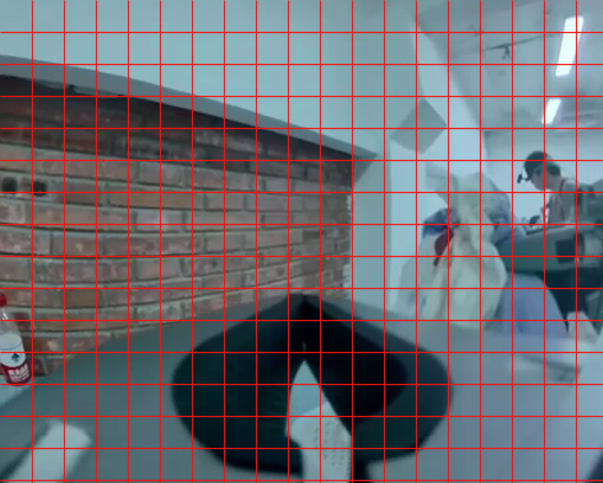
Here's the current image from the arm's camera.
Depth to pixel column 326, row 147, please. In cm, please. Its depth is about 88 cm.
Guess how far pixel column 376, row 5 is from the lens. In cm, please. It's roughly 80 cm from the lens.
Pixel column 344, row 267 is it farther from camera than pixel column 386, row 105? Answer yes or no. yes
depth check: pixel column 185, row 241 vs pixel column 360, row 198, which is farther The more distant is pixel column 360, row 198.
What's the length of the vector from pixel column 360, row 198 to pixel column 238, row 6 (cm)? Somewhere around 86 cm.
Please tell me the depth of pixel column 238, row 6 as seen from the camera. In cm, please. 39 cm from the camera.
